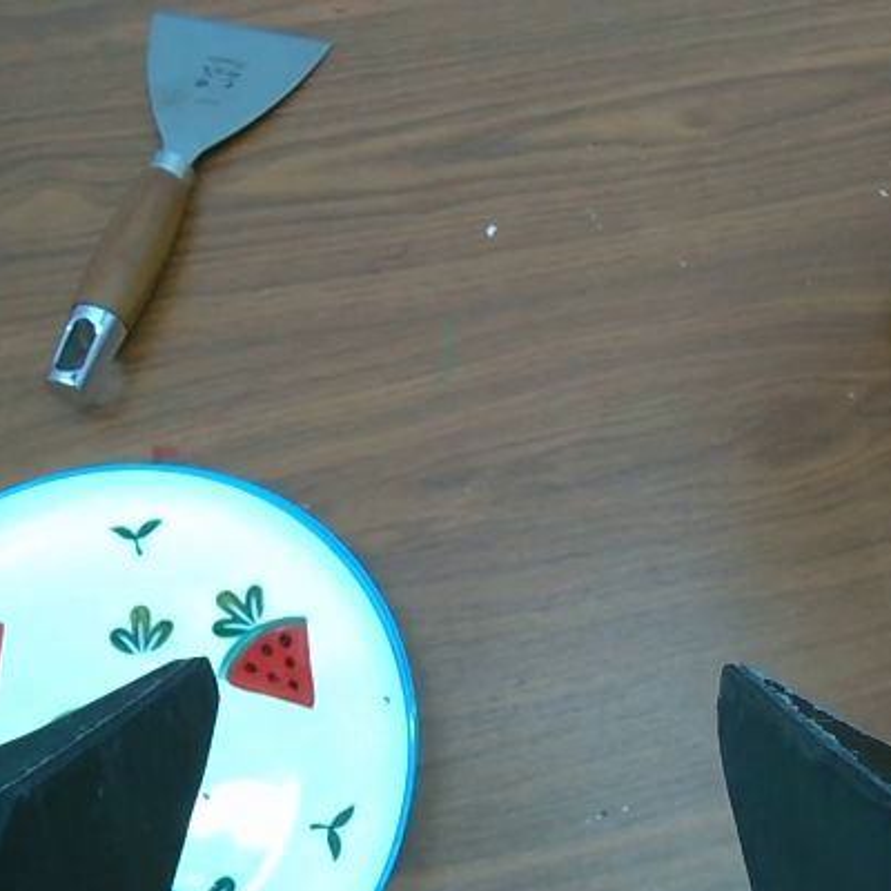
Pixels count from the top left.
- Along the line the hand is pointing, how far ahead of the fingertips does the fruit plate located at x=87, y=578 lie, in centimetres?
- approx. 11.7 centimetres
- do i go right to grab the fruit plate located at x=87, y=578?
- no
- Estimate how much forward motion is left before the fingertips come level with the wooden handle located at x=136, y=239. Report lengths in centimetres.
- approx. 24.9 centimetres
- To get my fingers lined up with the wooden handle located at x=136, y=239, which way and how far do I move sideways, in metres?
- 0.144 metres left
